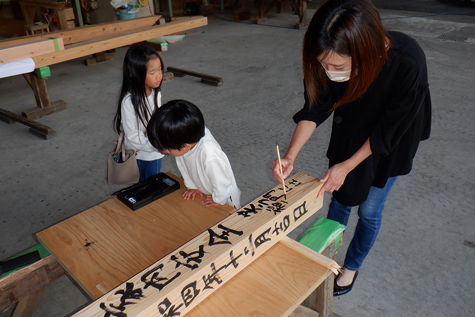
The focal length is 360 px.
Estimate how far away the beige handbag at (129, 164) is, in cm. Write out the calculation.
Edge pixels: (123, 131), (123, 184)
True size ≈ 30.8 cm
Size in the image = 184 - 131 = 53 px
Depth = focal length * true size / size in the image = 360 * 30.8 / 53 = 209.2 cm
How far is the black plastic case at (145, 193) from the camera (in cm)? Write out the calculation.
Edge pixels: (122, 202), (175, 180)
True size ≈ 25.1 cm
Size in the image = sqrt((175 - 122)^2 + (202 - 180)^2) = 57 px
Depth = focal length * true size / size in the image = 360 * 25.1 / 57 = 158.5 cm
